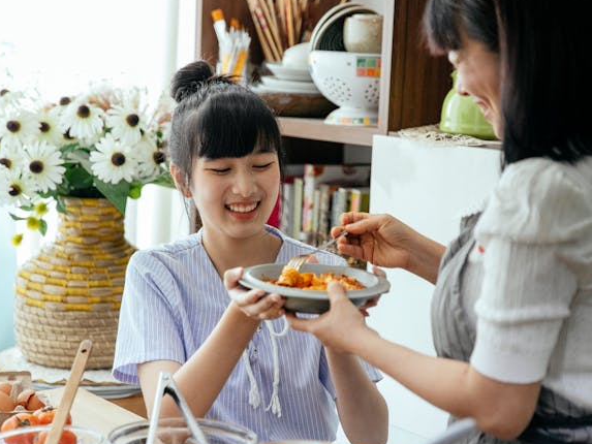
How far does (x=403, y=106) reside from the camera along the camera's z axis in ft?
6.99

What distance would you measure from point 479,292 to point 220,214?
62 centimetres

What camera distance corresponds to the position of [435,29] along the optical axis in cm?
113

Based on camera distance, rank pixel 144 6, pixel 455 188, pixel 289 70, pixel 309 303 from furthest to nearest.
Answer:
1. pixel 144 6
2. pixel 289 70
3. pixel 455 188
4. pixel 309 303

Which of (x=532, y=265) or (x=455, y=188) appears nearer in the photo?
(x=532, y=265)

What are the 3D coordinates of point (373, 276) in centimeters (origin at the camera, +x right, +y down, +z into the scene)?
(11, 8, 134)

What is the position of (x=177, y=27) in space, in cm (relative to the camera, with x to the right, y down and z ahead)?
(-39, -65, 305)

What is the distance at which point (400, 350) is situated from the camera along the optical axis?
1074 millimetres

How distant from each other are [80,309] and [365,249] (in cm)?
89

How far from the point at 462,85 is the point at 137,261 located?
2.32 feet

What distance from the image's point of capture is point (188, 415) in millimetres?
984

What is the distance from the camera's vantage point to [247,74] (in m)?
2.66

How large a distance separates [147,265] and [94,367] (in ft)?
2.35

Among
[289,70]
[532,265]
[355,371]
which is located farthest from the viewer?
[289,70]

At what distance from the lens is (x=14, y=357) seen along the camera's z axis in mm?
2329

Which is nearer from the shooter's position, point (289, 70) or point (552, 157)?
point (552, 157)

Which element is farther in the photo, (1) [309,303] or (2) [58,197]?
(2) [58,197]

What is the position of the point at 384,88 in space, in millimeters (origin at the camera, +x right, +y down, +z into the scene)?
(205, -308, 2111)

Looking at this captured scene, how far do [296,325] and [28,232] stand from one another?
1.92m

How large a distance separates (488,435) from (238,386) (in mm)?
563

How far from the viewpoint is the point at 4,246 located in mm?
2857

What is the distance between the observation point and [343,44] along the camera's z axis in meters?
2.33

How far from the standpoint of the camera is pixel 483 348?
100cm
